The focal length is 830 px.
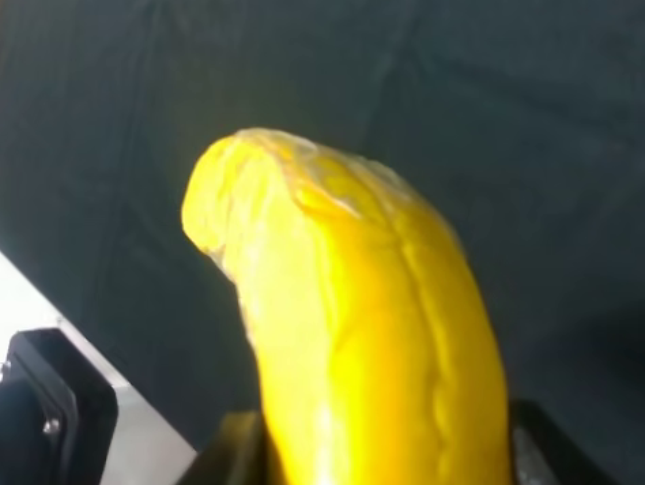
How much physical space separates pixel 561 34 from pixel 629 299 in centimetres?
10.1

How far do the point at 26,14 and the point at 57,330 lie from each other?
0.759 feet

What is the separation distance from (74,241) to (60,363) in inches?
3.85

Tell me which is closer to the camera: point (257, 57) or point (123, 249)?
point (257, 57)

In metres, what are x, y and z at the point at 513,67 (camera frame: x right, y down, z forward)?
(0.075, -0.069, 0.323)

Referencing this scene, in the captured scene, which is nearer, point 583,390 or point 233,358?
point 583,390

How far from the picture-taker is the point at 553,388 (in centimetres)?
31.9

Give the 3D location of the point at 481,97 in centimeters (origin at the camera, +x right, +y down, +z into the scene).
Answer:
(6.4, -5.9, 33.4)

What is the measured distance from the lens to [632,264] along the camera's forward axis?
293mm

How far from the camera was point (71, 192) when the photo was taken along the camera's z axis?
22.38 inches

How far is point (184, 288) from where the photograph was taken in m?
0.484

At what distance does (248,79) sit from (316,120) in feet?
0.183

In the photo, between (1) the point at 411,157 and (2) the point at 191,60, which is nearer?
(1) the point at 411,157

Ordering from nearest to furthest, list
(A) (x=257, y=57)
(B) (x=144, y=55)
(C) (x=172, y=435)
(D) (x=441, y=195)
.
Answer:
(D) (x=441, y=195) → (A) (x=257, y=57) → (B) (x=144, y=55) → (C) (x=172, y=435)

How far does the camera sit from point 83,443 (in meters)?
0.489

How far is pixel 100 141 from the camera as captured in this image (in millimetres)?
540

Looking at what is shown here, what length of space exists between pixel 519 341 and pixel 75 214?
1.132 feet

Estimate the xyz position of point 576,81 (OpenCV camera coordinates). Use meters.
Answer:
(0.094, -0.060, 0.305)

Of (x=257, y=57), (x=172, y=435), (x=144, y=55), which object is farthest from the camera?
(x=172, y=435)

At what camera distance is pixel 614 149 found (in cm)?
29.6

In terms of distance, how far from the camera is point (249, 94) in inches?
17.13

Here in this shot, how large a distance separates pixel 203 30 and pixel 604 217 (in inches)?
10.07

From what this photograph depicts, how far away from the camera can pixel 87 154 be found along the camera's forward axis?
0.551 meters
